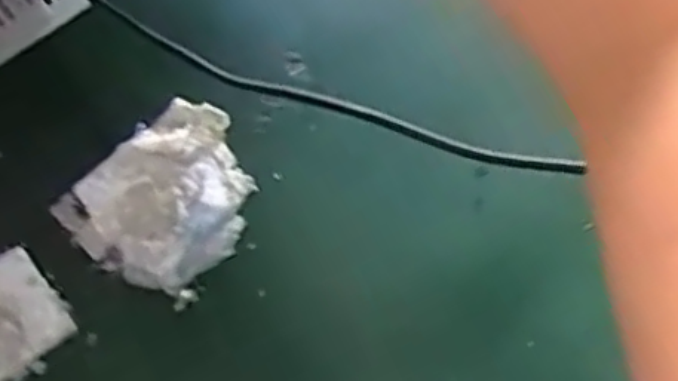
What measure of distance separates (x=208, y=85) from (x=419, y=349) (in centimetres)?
11.9

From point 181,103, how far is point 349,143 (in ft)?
0.203

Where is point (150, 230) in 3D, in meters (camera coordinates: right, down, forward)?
(-0.065, 0.014, 0.326)

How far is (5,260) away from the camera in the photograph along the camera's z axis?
32.4cm

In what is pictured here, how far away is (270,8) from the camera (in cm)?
35.4

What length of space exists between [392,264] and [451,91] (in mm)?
69

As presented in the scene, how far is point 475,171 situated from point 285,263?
0.075 m

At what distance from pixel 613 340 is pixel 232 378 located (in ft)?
0.424

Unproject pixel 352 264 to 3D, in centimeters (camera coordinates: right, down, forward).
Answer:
(0.5, 2.6, 33.3)

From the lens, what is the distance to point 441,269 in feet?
1.096

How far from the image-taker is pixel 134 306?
0.325 meters

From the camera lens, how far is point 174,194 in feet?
1.087

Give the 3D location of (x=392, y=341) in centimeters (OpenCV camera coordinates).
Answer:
(1.8, 5.2, 32.8)

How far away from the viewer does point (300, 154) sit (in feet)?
1.108

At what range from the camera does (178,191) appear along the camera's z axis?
13.04 inches

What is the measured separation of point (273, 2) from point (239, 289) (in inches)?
4.29

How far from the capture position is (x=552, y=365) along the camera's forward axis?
1.062ft

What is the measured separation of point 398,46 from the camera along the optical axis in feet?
1.162
